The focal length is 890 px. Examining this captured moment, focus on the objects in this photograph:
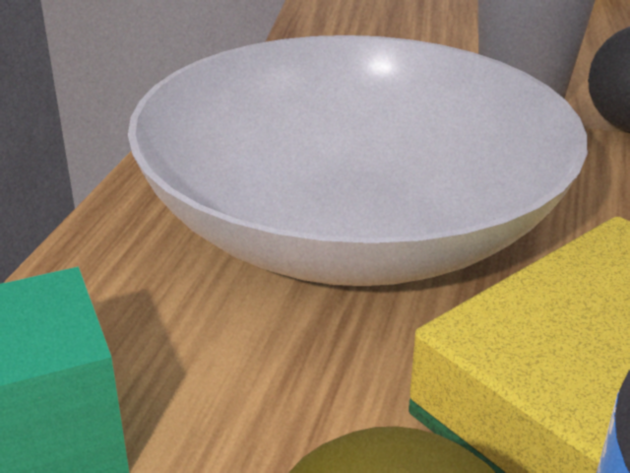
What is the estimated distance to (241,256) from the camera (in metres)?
0.332

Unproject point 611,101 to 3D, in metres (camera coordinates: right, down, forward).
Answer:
(0.152, -0.069, 0.459)

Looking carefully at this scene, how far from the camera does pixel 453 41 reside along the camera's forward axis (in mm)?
592

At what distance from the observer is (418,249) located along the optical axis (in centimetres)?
30.4

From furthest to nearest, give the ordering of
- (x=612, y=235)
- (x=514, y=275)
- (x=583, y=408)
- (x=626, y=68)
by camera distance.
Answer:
(x=626, y=68) > (x=612, y=235) > (x=514, y=275) > (x=583, y=408)

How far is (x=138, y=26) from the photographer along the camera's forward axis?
2360mm

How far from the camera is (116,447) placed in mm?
273

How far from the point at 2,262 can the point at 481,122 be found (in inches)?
28.87

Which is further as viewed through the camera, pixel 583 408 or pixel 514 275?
pixel 514 275

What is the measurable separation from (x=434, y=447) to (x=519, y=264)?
0.188 meters

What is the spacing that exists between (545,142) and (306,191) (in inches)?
4.35

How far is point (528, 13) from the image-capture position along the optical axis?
0.455m

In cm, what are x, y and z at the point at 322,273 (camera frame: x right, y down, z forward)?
(0.3, 1.3, 31.9)

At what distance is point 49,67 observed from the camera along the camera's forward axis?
1100 mm

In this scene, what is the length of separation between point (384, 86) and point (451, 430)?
21.7cm

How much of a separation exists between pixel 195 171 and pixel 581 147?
167mm

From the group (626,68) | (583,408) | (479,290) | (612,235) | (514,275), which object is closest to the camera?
(583,408)

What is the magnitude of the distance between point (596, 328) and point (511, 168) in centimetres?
13.5

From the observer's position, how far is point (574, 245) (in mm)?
324

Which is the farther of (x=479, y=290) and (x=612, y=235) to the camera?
(x=479, y=290)

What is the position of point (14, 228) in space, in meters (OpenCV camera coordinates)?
(-0.349, -0.010, 1.038)

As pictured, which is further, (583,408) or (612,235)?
(612,235)

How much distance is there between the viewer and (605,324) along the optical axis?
28.7 centimetres
